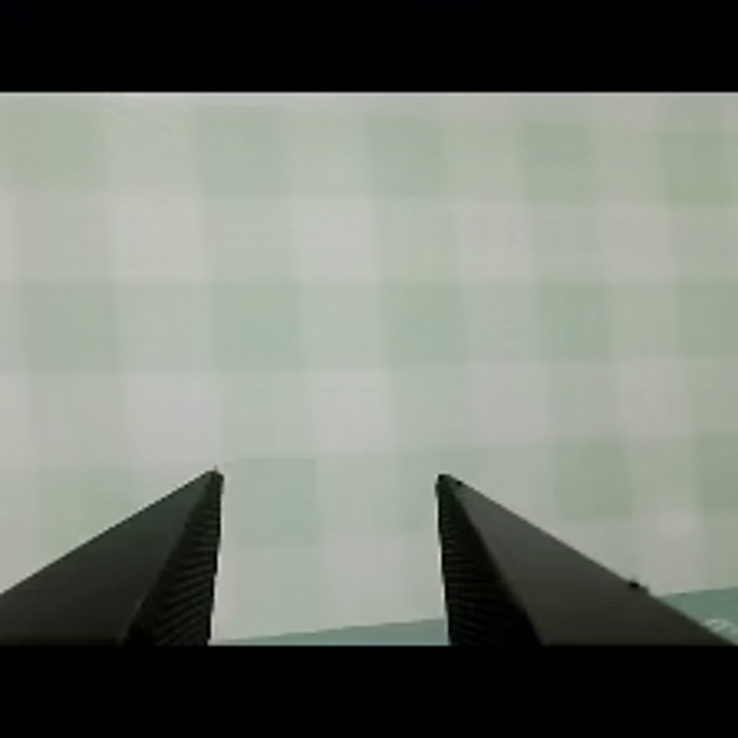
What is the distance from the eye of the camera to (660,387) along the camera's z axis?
392 millimetres

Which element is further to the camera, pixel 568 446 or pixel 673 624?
pixel 568 446

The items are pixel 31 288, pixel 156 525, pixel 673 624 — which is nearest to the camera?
pixel 673 624

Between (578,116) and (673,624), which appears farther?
(578,116)

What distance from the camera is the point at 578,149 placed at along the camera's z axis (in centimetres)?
38.7

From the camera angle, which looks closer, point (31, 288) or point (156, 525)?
point (156, 525)

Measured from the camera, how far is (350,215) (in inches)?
14.14

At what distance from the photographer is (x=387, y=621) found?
35.7 cm

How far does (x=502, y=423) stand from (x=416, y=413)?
0.042 meters

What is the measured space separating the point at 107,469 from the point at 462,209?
0.199 metres

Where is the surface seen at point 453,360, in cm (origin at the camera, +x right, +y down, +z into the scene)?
(5.1, -1.0, 36.8)

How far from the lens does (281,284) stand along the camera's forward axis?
0.351 metres

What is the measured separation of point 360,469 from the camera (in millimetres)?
356

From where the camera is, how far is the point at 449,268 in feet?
1.210

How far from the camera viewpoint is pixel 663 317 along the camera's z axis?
394 millimetres

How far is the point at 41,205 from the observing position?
0.328 m

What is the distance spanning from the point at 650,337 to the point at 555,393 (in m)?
0.059

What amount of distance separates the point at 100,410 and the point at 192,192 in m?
0.101

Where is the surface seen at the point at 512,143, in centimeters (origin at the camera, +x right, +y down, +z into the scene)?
(8.1, -11.4, 37.9)

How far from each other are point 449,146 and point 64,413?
0.211 m

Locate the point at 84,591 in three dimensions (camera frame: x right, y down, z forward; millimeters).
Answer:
(-26, 21, 80)

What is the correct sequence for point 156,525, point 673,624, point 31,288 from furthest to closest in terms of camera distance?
1. point 31,288
2. point 156,525
3. point 673,624

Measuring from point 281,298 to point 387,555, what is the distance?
125 mm
